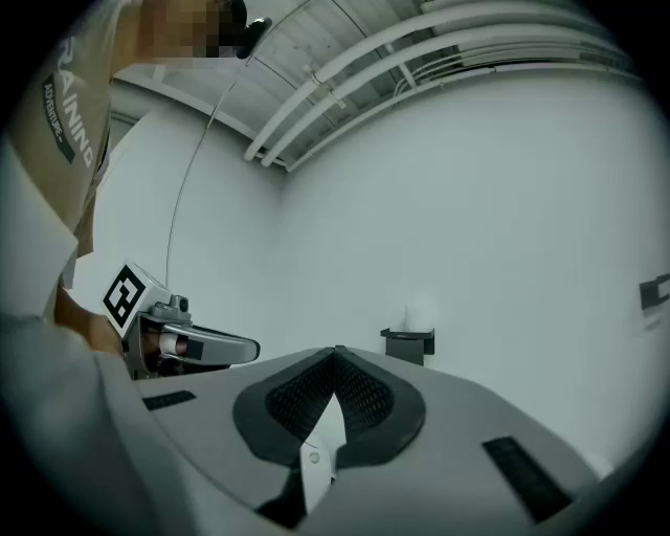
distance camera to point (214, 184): 1.019 m
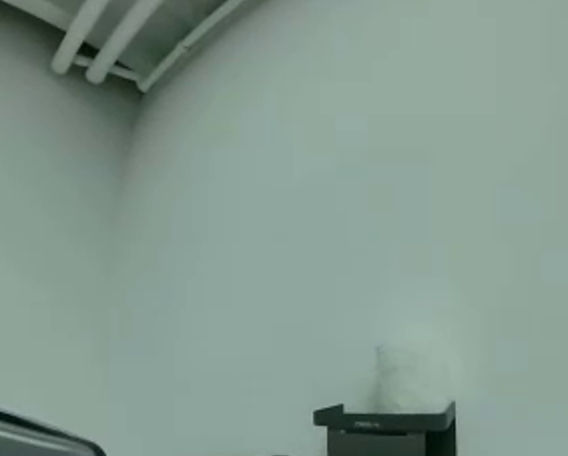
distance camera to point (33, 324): 0.828 m
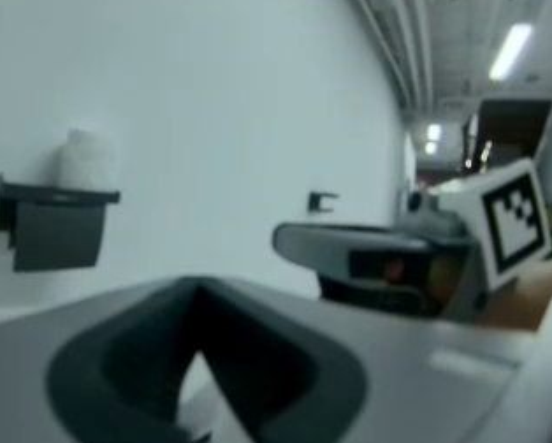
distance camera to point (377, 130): 2.394 m
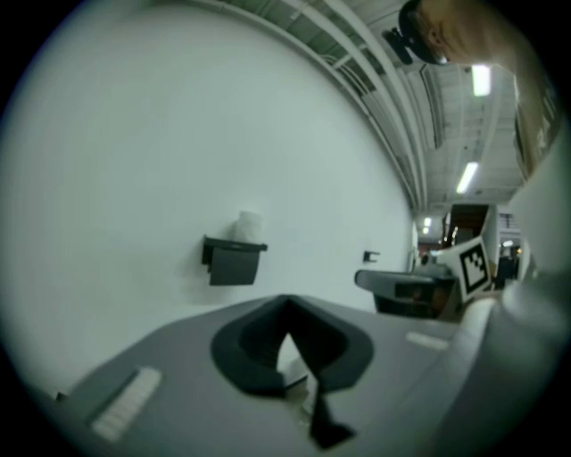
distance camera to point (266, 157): 0.486 m
